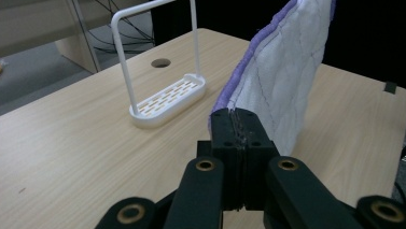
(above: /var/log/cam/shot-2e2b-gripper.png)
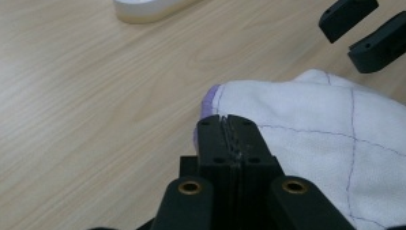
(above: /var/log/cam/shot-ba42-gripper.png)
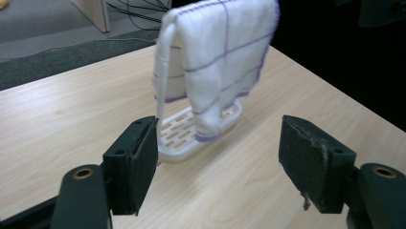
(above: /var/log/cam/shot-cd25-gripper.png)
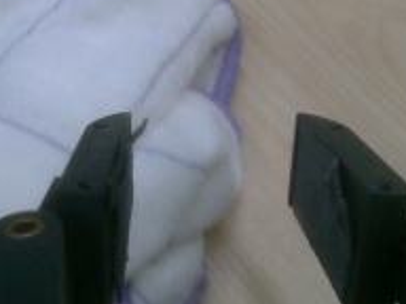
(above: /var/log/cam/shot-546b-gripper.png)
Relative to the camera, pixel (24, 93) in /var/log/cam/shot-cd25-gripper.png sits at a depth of 31.4 cm.
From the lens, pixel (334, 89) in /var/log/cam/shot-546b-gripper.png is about 17.5 cm away.
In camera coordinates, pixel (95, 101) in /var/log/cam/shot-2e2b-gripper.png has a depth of 47.3 cm.
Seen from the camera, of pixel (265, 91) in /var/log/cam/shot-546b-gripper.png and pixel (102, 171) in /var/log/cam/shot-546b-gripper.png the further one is pixel (265, 91) in /var/log/cam/shot-546b-gripper.png.
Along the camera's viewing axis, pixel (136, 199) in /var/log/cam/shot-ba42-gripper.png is 18.4 cm out.
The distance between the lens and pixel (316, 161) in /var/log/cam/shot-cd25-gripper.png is 6.8 cm.
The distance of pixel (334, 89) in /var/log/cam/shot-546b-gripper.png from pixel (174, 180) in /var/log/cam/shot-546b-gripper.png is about 8.9 cm.
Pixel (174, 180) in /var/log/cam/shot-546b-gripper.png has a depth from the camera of 11.5 cm.
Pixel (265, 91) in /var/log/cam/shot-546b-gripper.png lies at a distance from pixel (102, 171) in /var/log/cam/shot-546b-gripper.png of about 11.0 cm.
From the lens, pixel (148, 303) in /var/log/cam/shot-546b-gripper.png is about 13.0 cm away.
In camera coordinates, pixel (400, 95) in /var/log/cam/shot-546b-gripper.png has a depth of 17.4 cm.
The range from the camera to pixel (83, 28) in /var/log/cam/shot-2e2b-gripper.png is 150.7 cm.
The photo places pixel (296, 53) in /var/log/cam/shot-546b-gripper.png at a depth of 18.4 cm.
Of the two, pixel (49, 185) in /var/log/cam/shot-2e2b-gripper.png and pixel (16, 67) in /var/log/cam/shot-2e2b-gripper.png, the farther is pixel (16, 67) in /var/log/cam/shot-2e2b-gripper.png.
